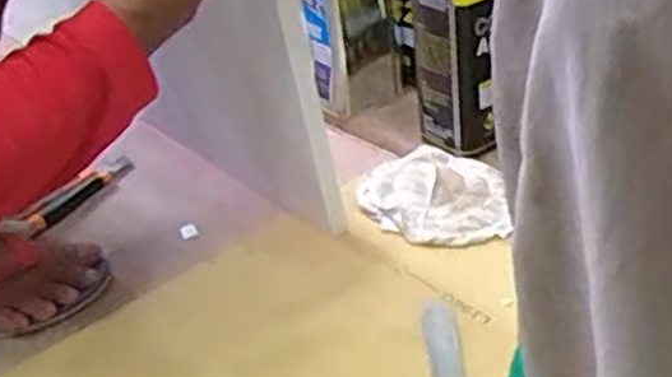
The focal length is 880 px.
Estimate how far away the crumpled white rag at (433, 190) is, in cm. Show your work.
Edges: (355, 198), (505, 199)
True size ≈ 15.8 cm
Size in the image = √((505 − 355)² + (199 − 198)²) = 150 px
Depth = focal length × true size / size in the image = 880 × 15.8 / 150 = 92.7 cm
